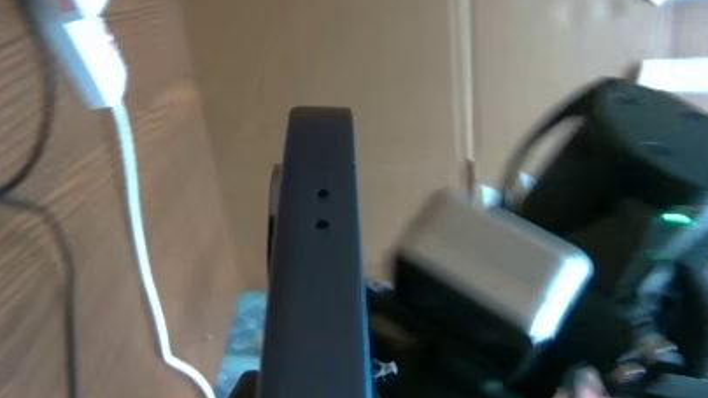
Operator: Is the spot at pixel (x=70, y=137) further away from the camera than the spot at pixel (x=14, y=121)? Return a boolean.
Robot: true
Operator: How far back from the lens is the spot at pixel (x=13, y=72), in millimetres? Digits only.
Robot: 395
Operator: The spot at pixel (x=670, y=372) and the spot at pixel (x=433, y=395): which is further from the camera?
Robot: spot at pixel (x=670, y=372)
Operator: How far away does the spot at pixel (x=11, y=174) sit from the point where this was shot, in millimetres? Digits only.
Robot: 381
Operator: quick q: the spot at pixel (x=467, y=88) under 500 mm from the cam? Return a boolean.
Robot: false
